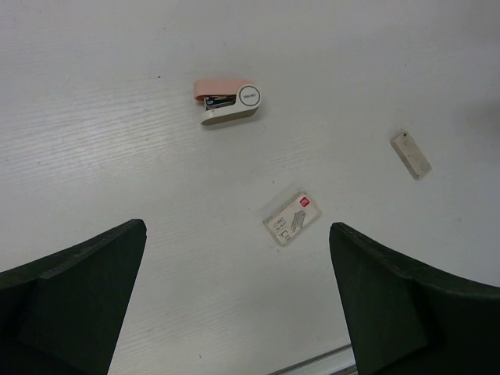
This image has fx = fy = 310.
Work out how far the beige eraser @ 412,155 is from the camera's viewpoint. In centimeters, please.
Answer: 34.7 cm.
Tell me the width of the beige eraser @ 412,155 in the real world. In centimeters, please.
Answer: 2.6 cm.
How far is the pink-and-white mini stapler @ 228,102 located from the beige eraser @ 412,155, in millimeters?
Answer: 217 mm.
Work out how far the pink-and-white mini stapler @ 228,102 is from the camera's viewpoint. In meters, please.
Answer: 0.300 m.
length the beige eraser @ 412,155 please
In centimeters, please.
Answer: 5.8 cm.
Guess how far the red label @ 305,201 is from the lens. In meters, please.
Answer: 0.316 m.
